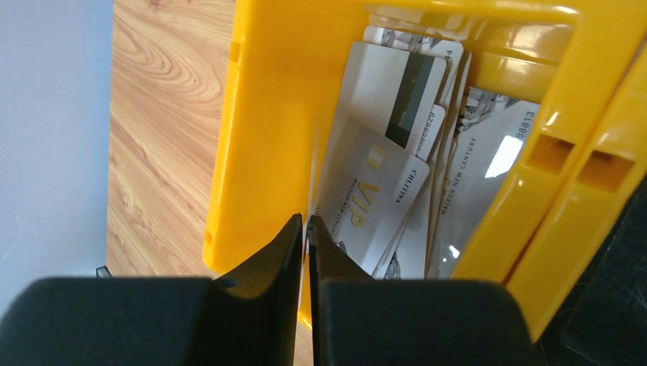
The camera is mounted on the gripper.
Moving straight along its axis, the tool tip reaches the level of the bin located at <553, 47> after 1.2 in.
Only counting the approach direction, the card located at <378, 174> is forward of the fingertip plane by 1.0 in.
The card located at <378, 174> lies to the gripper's right.
